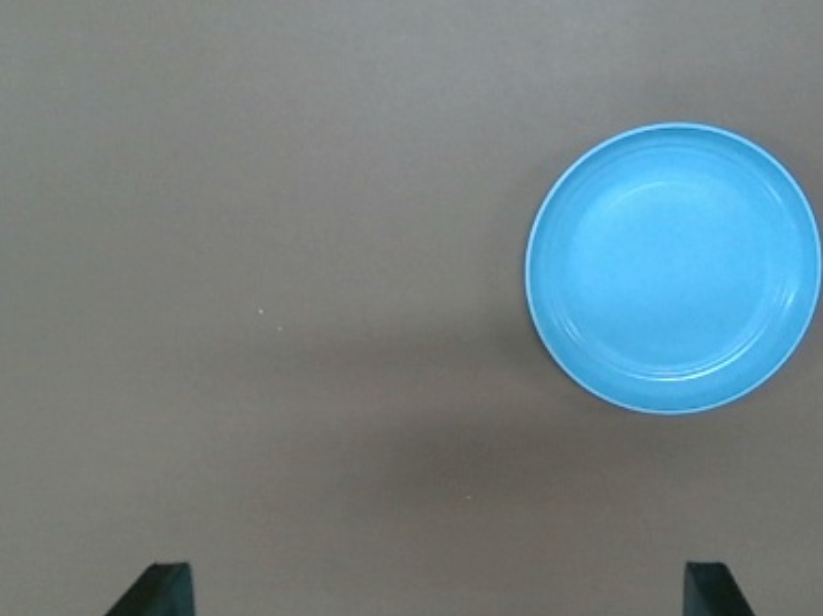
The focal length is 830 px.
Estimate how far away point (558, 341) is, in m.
0.566
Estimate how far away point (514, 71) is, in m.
0.557
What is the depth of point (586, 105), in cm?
56.0
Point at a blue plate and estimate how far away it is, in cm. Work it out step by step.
Position in the image: (674, 238)
Edges: (526, 269), (819, 269)
Size in the image = 819 - 526 = 293 px
Actual size ≈ 19.5 cm
Depth = focal length * actual size / size in the image = 830 * 19.5 / 293 = 55.2 cm
